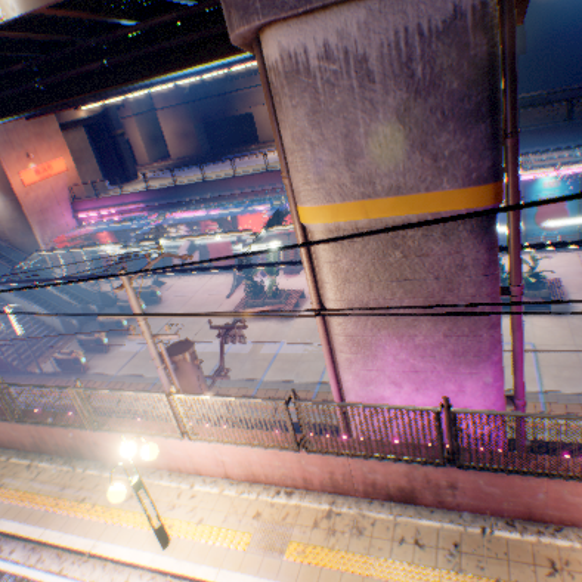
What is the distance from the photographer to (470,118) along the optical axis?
6.63 metres

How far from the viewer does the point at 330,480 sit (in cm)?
881

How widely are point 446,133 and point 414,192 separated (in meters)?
0.98

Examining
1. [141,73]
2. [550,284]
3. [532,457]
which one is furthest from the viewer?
[550,284]

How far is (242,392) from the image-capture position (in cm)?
2250

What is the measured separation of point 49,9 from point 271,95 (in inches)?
199

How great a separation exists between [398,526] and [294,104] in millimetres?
7145

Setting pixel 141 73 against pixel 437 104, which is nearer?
pixel 437 104

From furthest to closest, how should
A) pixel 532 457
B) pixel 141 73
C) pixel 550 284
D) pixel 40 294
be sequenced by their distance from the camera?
1. pixel 40 294
2. pixel 550 284
3. pixel 141 73
4. pixel 532 457

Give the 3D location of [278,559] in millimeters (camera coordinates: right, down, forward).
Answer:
(-218, 4495, 8072)

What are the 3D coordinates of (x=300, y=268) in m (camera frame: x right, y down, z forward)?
(0.66, -1.65, 33.41)

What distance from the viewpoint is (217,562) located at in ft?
27.1

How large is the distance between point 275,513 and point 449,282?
17.2 feet

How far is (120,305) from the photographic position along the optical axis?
106ft

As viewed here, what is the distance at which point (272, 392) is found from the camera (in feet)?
72.2

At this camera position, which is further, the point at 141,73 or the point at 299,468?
the point at 141,73

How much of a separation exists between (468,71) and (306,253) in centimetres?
406

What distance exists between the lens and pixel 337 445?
8255mm

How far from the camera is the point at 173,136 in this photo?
55174mm

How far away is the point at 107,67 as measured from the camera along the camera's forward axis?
1209 centimetres

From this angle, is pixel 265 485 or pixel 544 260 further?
pixel 544 260

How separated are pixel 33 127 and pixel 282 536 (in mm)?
36872

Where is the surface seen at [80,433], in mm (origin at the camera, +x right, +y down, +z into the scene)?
(-4839, 3263, 10816)
